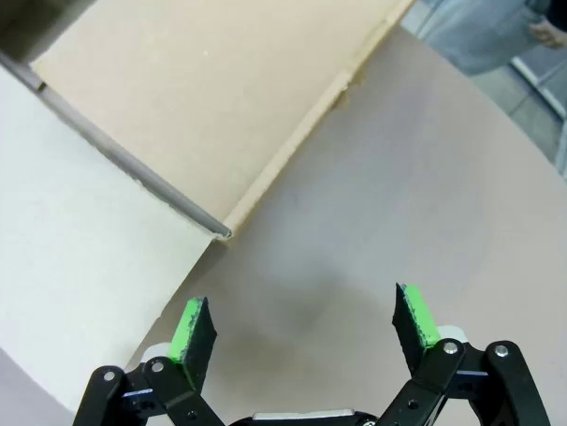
**Question:** What's the length of the vector from point (480,109) to point (422,154) in centimetres? Digits only.
**Answer:** 9.3

**Question:** I'd like to know the distance between point (264,337) and point (441,222). (Unit: centimetres) Digits only.
**Answer:** 17.2

**Question:** How far are point (371,387) and point (298,201) from each other in centimetres? Digits only.
**Answer:** 16.0

**Question:** Which is nearer in depth, point (264,337) or point (312,82)?
**Answer:** point (312,82)

